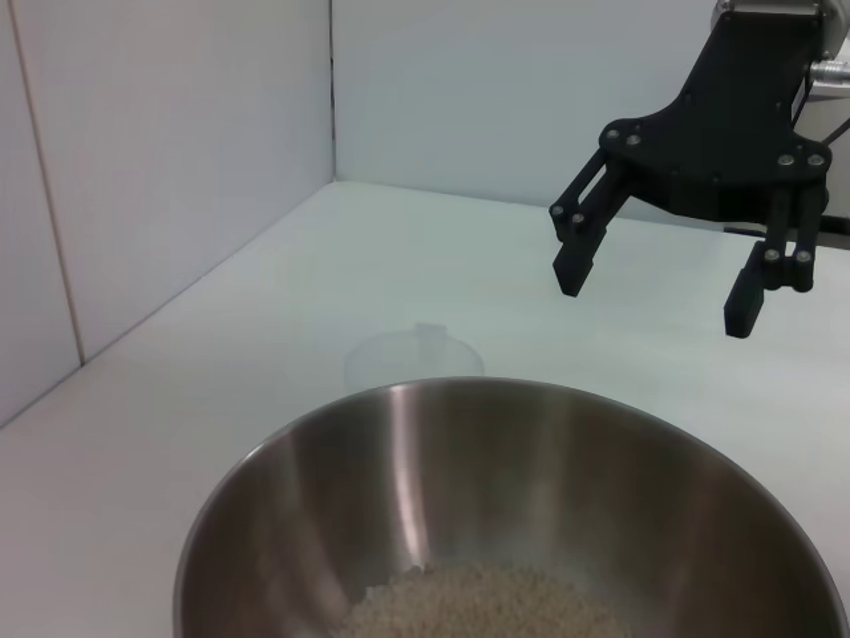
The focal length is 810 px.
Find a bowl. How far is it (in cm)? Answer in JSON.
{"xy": [531, 493], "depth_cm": 38.5}
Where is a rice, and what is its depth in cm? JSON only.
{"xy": [478, 605], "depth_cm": 36.6}
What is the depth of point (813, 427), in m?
0.499
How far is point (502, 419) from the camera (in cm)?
38.4
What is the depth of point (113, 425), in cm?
48.2
